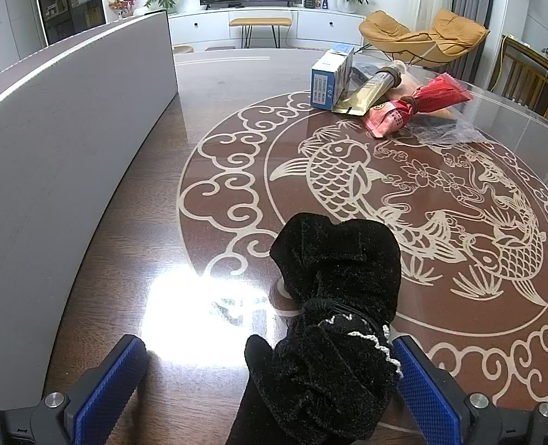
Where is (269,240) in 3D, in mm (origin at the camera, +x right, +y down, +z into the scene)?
(-3, 9, 148)

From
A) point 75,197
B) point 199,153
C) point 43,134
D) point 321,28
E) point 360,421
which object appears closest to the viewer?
point 360,421

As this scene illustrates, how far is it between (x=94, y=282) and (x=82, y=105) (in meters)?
0.098

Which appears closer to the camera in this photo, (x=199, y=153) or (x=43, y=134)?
(x=43, y=134)

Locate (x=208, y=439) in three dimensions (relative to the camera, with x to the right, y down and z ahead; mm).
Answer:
(-24, 80, 83)

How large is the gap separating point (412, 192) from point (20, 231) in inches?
8.63

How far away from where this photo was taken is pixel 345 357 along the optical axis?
0.078 m

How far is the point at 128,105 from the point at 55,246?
0.395 feet

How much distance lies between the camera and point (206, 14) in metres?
2.107

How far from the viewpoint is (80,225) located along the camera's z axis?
0.436ft

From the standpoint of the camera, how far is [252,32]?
2169mm

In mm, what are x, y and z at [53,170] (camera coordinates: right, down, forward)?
(-104, -28, 107)

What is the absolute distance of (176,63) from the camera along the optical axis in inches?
14.95

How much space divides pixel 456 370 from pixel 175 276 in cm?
14.1

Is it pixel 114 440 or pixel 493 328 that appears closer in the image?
pixel 114 440

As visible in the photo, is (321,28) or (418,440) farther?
(321,28)

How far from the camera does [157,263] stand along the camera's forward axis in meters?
0.136

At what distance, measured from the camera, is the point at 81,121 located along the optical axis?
126 mm

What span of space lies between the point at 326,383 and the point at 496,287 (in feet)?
0.426

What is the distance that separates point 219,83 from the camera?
30.4 cm

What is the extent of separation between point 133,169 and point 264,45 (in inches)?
102.40

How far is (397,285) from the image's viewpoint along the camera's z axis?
0.341 ft

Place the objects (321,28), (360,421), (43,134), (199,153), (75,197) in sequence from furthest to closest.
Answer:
(321,28), (199,153), (75,197), (43,134), (360,421)
